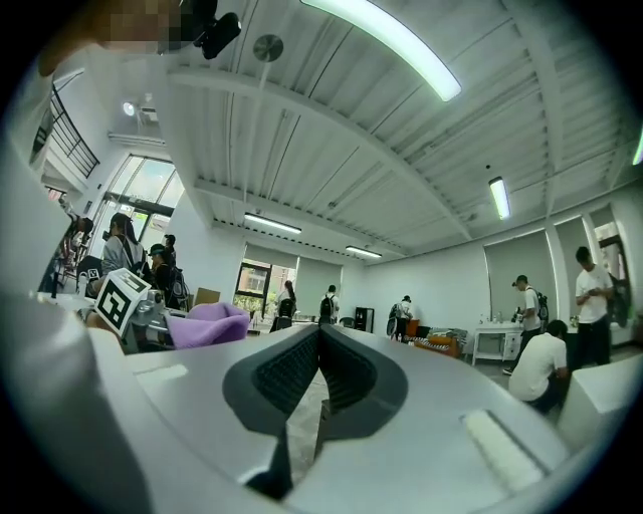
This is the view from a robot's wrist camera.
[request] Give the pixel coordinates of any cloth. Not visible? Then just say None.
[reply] (206, 324)
